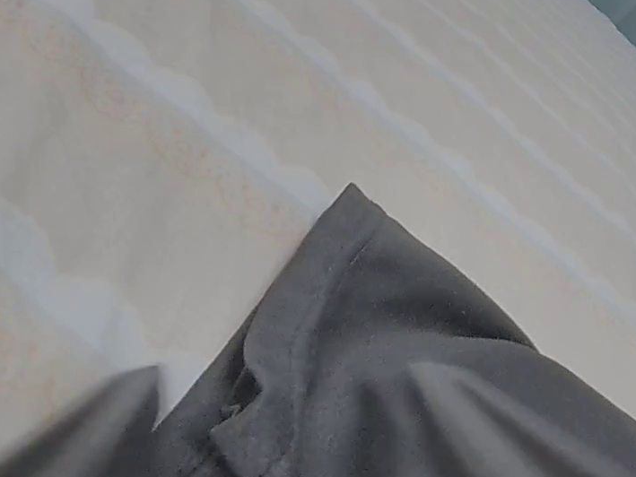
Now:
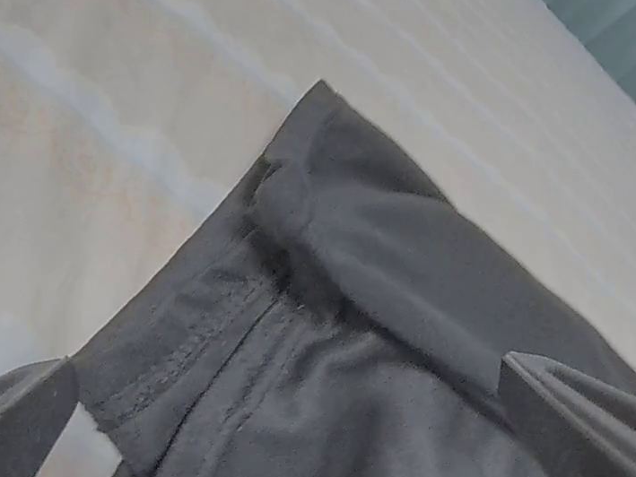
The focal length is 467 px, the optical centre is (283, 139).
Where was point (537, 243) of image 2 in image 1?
[626, 351]
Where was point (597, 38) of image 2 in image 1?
out of view
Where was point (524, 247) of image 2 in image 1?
[610, 361]
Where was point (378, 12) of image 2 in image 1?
[432, 61]
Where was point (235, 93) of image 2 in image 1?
[230, 207]
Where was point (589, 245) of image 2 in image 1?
out of view
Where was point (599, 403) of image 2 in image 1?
on the gripper
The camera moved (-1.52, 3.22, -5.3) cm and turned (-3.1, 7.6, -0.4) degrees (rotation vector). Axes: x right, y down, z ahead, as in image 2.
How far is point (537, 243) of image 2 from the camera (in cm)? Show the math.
Same point in image 1: (626, 351)
Lens distortion: too large to triangulate
Estimated depth ≈ 27.4 cm
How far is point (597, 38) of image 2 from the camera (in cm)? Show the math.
Same point in image 1: out of view, so can't triangulate
Estimated depth ≈ 144.3 cm
